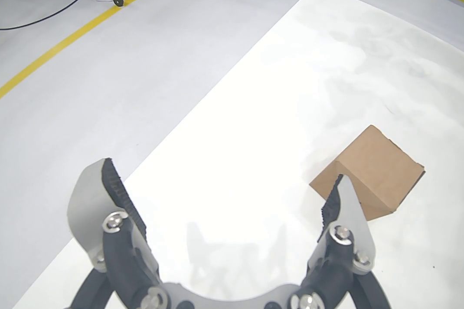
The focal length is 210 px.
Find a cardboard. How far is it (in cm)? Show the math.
Pixel: (383, 174)
Endpoints: (339, 154), (400, 204)
Size in the image = sqrt((400 - 339)^2 + (204 - 154)^2) = 79 px
True size ≈ 8.1 cm
Depth = focal length * true size / size in the image = 210 * 8.1 / 79 = 21.5 cm
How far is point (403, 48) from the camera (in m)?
0.459
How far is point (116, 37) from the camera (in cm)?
141.2
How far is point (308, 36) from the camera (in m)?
0.457
